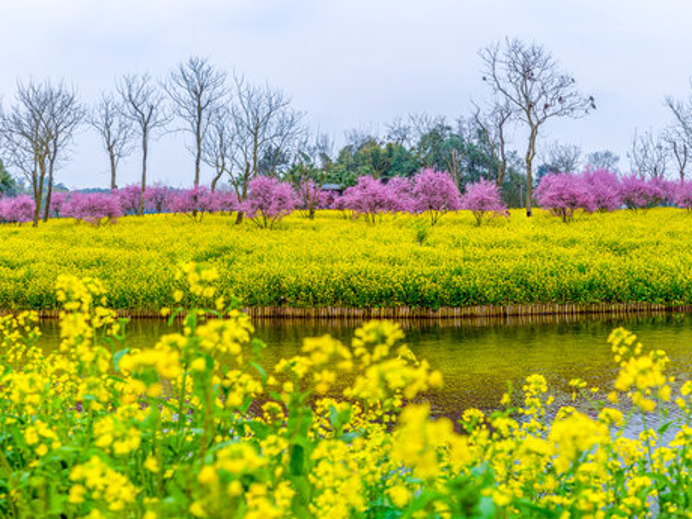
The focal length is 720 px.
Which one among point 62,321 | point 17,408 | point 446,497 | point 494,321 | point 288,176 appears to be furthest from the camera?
point 288,176

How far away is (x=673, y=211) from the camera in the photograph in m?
39.3

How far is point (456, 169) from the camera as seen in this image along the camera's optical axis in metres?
60.7

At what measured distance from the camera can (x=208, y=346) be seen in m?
2.58

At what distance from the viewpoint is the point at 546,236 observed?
1018 inches

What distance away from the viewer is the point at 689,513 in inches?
95.0

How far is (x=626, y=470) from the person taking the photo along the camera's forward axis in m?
3.73

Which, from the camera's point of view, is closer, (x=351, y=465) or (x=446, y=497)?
(x=446, y=497)

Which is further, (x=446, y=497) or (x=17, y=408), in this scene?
(x=17, y=408)

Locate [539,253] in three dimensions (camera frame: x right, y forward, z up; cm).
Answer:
(604, 2204, 19)

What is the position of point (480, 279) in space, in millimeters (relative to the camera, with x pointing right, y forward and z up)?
(3395, 17855, -492)

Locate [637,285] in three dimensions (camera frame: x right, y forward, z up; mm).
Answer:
(7514, 18041, -660)

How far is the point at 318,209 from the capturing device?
45730mm

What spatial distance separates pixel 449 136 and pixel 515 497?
207 ft

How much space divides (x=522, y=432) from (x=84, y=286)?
102 inches

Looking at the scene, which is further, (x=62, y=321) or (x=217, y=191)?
(x=217, y=191)

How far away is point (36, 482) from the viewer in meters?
2.06

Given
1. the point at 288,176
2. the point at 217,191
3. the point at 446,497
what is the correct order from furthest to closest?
the point at 288,176 > the point at 217,191 > the point at 446,497

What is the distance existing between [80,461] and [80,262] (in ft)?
70.5

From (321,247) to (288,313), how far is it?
6524 mm

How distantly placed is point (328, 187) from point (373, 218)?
16498mm

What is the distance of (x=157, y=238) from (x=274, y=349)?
16.7 meters

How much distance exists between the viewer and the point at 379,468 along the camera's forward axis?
4.08m
